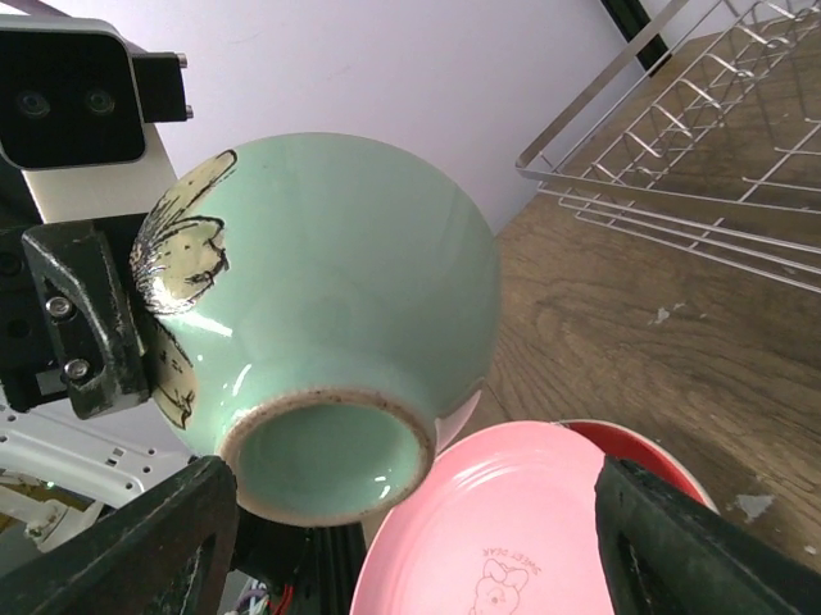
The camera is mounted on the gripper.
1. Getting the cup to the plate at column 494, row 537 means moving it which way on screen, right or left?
Right.
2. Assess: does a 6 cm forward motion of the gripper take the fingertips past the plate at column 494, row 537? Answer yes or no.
No.
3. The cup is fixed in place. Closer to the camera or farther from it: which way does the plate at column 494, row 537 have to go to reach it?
Closer.
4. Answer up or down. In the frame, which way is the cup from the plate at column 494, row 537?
Up.
